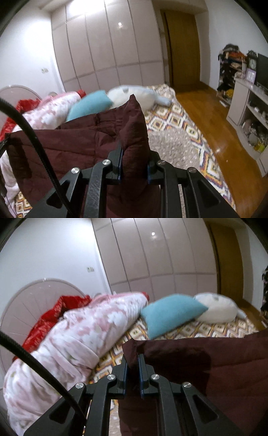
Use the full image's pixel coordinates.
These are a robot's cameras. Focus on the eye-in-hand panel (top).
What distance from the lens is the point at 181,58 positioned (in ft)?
6.70

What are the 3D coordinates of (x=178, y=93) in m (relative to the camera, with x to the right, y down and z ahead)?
(1.023, -0.492, 2.084)

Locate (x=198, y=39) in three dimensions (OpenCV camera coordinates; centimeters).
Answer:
(171.4, -197.1, 169.1)

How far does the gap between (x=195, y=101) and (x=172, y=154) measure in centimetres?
174.8

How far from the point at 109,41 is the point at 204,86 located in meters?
2.49

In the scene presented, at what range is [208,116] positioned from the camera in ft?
4.24

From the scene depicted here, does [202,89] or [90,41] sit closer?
[90,41]

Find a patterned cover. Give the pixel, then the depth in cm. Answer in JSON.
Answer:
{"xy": [169, 117], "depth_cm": 64.4}

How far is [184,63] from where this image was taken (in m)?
2.10

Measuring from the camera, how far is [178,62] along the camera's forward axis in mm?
2104

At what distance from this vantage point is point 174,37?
1.75 meters

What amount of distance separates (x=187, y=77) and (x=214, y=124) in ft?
5.43

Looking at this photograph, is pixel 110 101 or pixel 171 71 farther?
pixel 171 71

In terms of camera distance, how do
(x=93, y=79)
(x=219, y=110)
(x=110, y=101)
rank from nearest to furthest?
(x=110, y=101)
(x=219, y=110)
(x=93, y=79)

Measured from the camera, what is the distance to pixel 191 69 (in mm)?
2185

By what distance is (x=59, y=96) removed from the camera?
1.03 metres

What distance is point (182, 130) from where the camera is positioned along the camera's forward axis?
512 mm

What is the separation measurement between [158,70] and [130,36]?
31.35 inches
